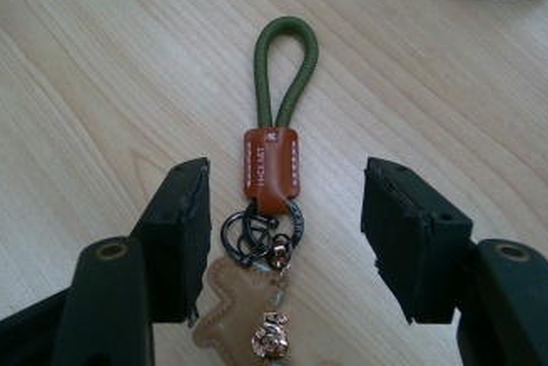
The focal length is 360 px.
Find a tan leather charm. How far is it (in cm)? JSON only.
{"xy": [271, 142], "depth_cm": 16.6}
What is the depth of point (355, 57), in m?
0.19
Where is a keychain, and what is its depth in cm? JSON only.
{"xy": [241, 328], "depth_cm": 15.3}
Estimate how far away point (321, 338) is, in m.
0.15
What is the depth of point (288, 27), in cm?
18.8
